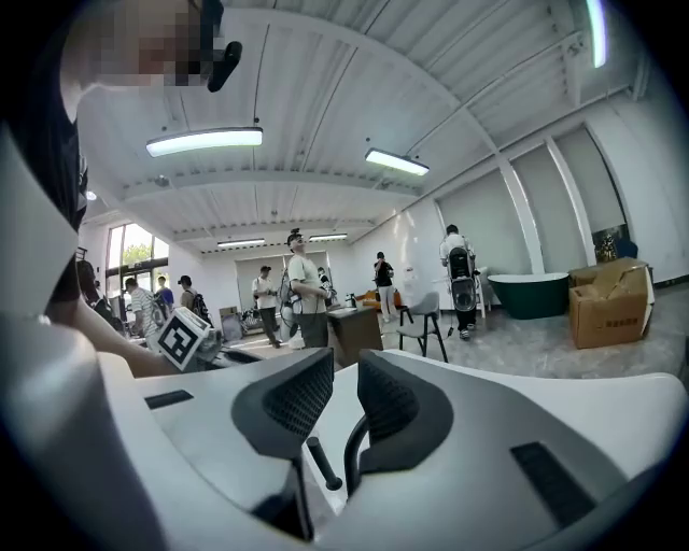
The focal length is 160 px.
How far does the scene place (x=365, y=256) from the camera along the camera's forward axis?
6.104m

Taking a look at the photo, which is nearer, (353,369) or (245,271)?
(353,369)

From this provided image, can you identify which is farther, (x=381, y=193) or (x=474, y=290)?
(x=381, y=193)

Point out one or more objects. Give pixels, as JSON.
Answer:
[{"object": "spout", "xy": [350, 457]}]

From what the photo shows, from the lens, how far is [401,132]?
186.7 cm

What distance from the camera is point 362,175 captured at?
2842mm

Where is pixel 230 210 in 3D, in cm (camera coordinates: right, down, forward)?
(-253.4, -131.2, 307.8)

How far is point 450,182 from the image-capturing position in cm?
301.8

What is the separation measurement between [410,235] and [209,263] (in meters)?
6.578

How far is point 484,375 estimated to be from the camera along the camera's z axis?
50.3 centimetres

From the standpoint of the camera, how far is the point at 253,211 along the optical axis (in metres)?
3.398

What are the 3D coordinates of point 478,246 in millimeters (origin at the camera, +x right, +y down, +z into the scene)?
(2718, -471, 2828)

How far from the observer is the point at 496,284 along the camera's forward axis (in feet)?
6.572

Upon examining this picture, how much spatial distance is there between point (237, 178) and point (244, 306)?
178.12 inches

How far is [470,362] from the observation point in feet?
4.496

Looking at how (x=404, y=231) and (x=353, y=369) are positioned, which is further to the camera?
(x=404, y=231)

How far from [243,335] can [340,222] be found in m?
5.008

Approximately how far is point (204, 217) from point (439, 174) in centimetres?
539.7
